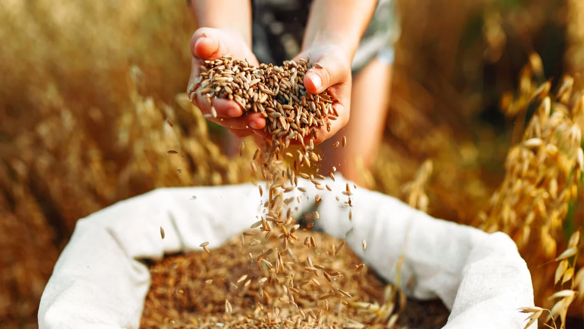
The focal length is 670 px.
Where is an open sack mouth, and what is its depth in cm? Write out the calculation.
Position in the image: (278, 287)
Edges: (152, 283), (446, 308)
Span in pixels = √((446 − 152)² + (308 − 283)²) = 295 px
Real span ≈ 26.0 cm
Distance from the camera = focal length × real span ÷ span in pixels = 670 × 26.0 ÷ 295 = 59.1 cm
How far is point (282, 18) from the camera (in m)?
0.692
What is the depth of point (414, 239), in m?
0.594
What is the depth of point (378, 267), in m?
0.616
